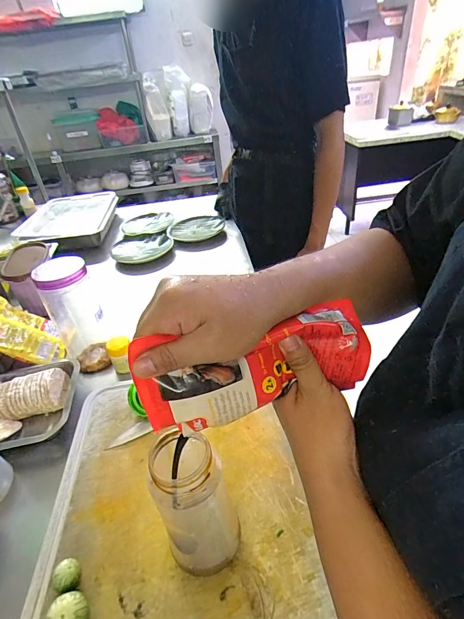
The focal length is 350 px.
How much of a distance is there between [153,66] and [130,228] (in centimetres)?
125.8

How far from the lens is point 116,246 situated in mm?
1060

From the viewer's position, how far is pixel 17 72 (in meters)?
1.71

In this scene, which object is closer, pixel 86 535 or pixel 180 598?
pixel 180 598

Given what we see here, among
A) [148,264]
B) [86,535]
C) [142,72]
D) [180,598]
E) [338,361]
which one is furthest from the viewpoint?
[142,72]

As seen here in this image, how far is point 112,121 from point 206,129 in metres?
0.62

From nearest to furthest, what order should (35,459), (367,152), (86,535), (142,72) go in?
(86,535)
(35,459)
(142,72)
(367,152)

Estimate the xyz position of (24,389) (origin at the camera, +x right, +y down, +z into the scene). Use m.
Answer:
(-0.353, 0.136, 0.597)

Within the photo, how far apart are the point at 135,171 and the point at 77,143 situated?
1.283 feet

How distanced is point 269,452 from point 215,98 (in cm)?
250.0

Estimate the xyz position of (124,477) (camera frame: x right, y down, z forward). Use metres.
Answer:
(-0.146, 0.228, 0.475)

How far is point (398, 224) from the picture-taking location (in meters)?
0.36

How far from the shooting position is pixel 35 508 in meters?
0.50

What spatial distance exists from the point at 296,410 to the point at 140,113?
2.38 meters

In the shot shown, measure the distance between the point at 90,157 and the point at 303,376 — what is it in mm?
2476

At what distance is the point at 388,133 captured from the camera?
2341 millimetres

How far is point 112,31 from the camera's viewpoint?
1.53m

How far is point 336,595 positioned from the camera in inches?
8.42

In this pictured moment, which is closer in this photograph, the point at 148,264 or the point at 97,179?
the point at 148,264

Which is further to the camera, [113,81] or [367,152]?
[367,152]

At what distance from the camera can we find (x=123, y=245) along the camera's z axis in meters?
1.07

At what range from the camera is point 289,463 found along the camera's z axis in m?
0.47

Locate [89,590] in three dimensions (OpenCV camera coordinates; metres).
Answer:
(-0.153, 0.301, 0.374)
